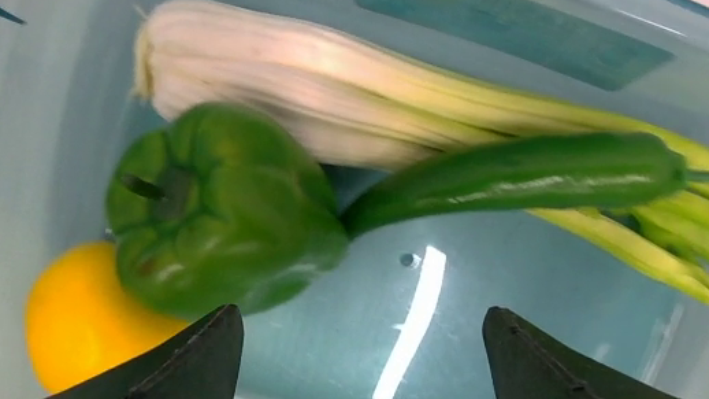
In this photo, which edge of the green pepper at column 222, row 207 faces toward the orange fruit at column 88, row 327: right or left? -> Left
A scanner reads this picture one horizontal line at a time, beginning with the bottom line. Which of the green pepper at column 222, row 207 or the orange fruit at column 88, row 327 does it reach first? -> The orange fruit
